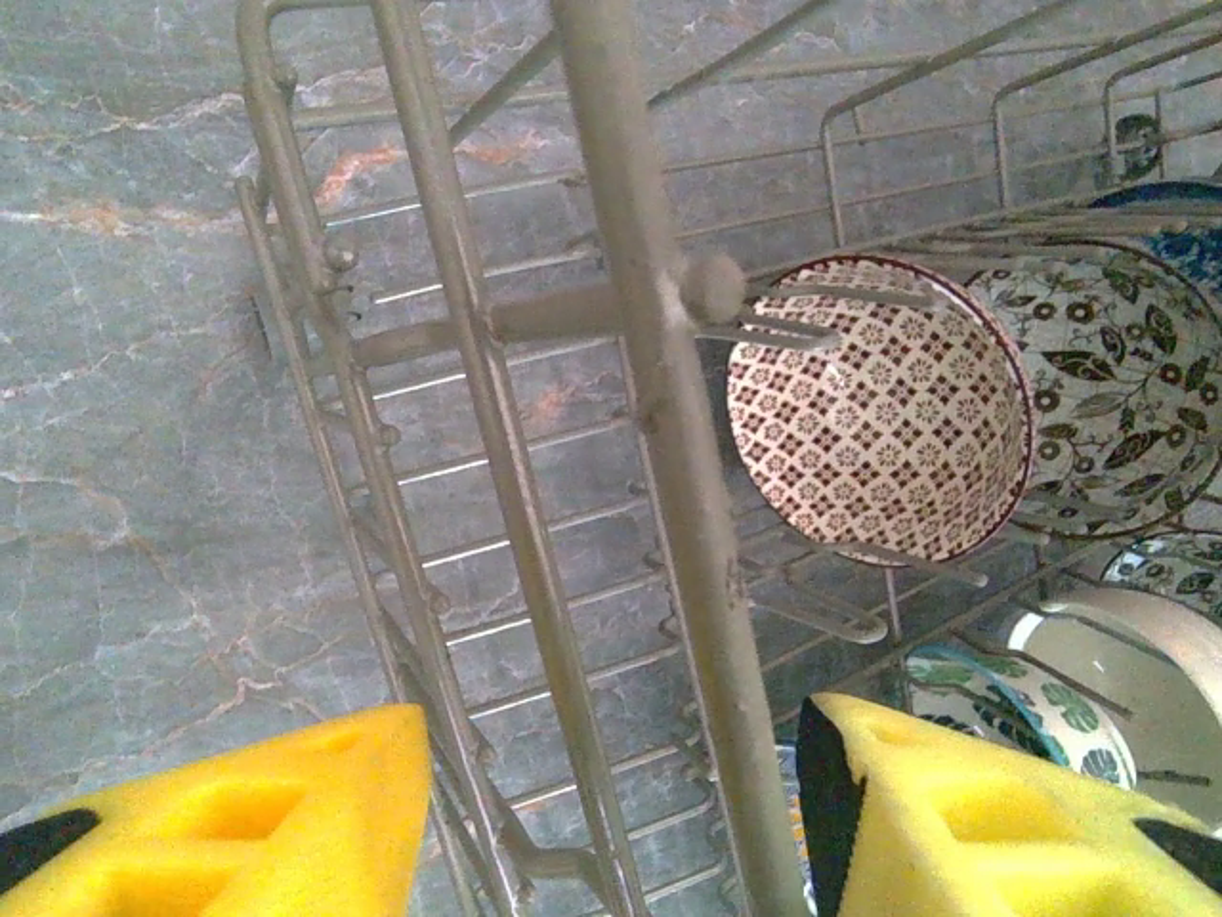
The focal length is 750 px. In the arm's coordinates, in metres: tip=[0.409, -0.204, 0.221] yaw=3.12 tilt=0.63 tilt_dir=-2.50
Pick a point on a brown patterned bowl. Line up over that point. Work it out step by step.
Brown patterned bowl: at (884, 440)
Going straight down, the gripper lands at: (340, 524)
Offset right in the image ≈ 0.200 m
Offset up in the image ≈ 0.024 m
Image right, in the arm's axes = (cos(yaw), sin(yaw)) = (cos(3.12), sin(3.12)) = (-1.000, 0.022)
Image up, in the arm's axes = (-sin(yaw), cos(yaw)) = (-0.022, -1.000)
Move = offset right * image right + offset up * image up = 0.200 * (-1.000, 0.022) + 0.024 * (-0.022, -1.000) = (-0.201, -0.020) m
Goal = tip + move = (0.409, -0.204) + (-0.201, -0.020) = (0.208, -0.224) m
Length of the move = sqrt((-0.201)^2 + (-0.020)^2) = 0.202 m
Lined up already (within 0.02 m)? 0.202 >= 0.02, so no
